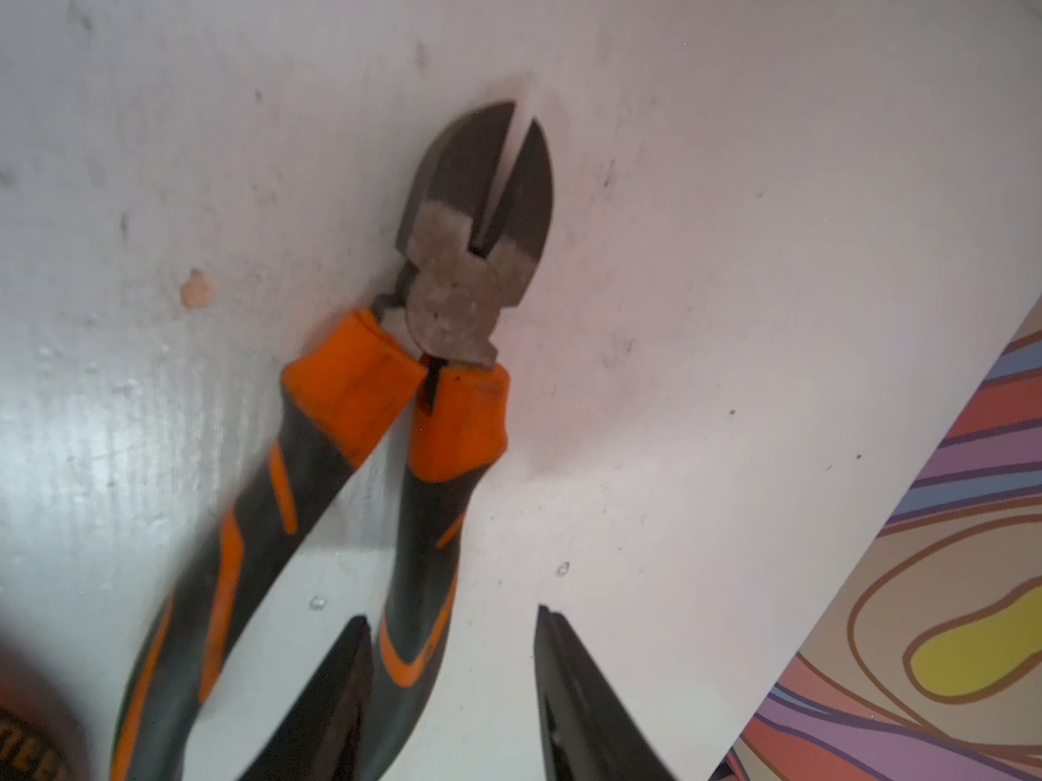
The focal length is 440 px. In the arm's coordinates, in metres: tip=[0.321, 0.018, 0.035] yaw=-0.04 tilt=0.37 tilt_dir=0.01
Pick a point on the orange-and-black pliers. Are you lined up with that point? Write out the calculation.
Orange-and-black pliers: pixel (349, 386)
Where the gripper would land: (457, 613)
Offset right in the picture ≈ -0.018 m
Offset up in the picture ≈ 0.057 m
Picture right, in the arm's axes = (cos(yaw), sin(yaw)) = (cos(-0.04), sin(-0.04)) = (0.999, -0.040)
Picture up, in the arm's axes = (-sin(yaw), cos(yaw)) = (0.040, 0.999)
Move = offset right * picture right + offset up * picture up = -0.018 * (0.999, -0.040) + 0.057 * (0.040, 0.999) = (-0.016, 0.058) m
Goal = tip + move = (0.321, 0.018) + (-0.016, 0.058) = (0.305, 0.076) m
Distance to move = sqrt((-0.016)^2 + 0.058^2) = 0.060 m
Lined up (within 0.02 m)? 0.060 >= 0.02, so no
